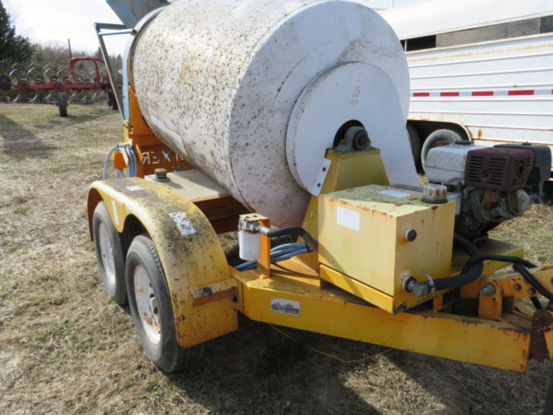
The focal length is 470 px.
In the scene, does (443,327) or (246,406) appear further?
(246,406)

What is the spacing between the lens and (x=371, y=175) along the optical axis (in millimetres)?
2582

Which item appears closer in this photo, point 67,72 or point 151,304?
point 151,304

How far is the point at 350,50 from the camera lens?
261 cm

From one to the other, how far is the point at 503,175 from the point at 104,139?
11500 mm

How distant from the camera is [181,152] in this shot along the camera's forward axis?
3.41m

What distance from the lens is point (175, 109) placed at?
2990 millimetres

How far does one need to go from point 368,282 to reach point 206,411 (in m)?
1.18

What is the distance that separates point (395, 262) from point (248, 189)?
0.99 m

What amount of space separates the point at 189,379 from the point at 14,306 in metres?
1.71

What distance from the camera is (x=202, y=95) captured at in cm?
263

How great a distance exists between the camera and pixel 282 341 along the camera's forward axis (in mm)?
3117

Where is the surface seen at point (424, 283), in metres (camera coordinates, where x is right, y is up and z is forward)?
(0.60, -0.31, 1.90)

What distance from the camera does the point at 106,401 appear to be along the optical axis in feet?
8.46

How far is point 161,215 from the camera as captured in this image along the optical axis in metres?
2.53

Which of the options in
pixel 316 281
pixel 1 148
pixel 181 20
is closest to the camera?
pixel 316 281

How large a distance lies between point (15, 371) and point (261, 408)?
60.3 inches

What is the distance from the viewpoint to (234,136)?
2.38 m

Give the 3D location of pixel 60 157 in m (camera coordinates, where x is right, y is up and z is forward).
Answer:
(-4.39, 1.01, 9.53)

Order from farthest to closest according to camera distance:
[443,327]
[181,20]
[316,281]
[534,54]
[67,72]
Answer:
[67,72], [534,54], [181,20], [316,281], [443,327]

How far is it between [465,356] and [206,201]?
1.86m

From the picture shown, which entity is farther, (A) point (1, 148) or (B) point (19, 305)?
(A) point (1, 148)

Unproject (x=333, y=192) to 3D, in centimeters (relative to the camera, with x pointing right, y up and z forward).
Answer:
(29, 8, 237)
